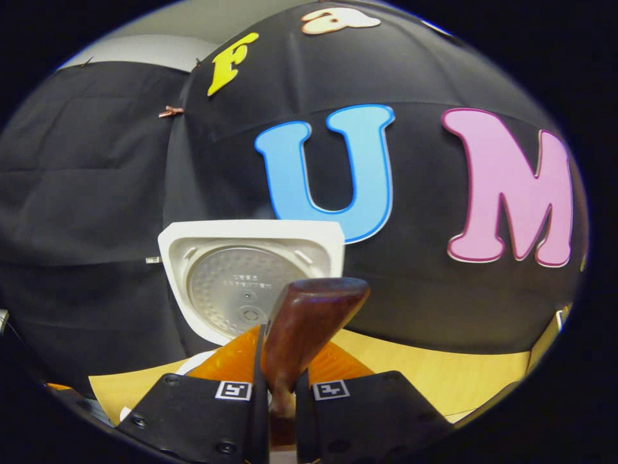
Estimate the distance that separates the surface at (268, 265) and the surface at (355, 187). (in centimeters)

23.8 cm.

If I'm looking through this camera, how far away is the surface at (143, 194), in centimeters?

60.6 cm.

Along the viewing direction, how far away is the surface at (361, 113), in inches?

12.4 in.

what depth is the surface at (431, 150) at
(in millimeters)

283 mm.

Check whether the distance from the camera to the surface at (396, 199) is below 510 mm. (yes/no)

Yes.

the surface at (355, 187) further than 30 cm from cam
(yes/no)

Yes.

